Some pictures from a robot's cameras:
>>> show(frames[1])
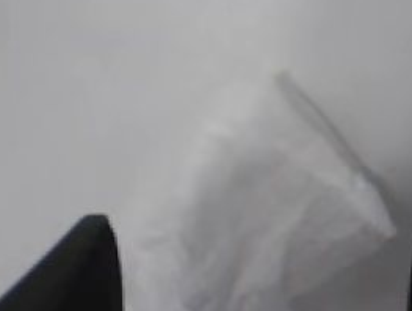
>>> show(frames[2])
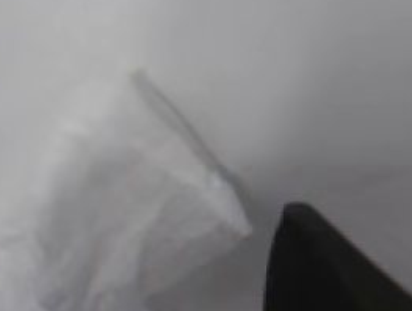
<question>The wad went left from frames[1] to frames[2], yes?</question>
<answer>yes</answer>
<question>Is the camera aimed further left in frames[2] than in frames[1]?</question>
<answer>no</answer>
